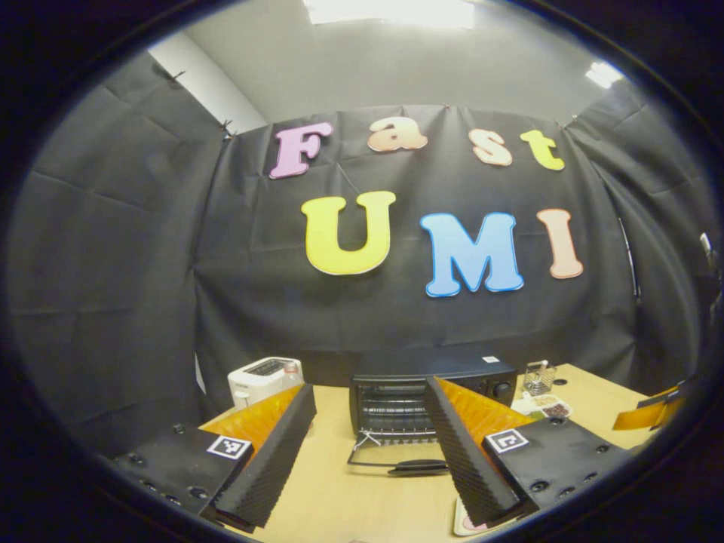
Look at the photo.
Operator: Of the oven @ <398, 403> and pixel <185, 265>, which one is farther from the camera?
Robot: Pixel <185, 265>.
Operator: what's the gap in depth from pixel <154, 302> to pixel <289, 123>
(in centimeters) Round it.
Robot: 47cm.
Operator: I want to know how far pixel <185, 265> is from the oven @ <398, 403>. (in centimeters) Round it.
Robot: 96cm.
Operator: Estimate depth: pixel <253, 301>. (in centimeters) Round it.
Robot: 85cm.
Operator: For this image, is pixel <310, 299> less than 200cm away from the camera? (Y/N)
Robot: Y.
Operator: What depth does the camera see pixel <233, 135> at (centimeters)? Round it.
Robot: 113cm.
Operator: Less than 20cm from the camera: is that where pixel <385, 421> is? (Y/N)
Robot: N.
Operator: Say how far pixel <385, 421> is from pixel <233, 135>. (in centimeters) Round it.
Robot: 177cm.
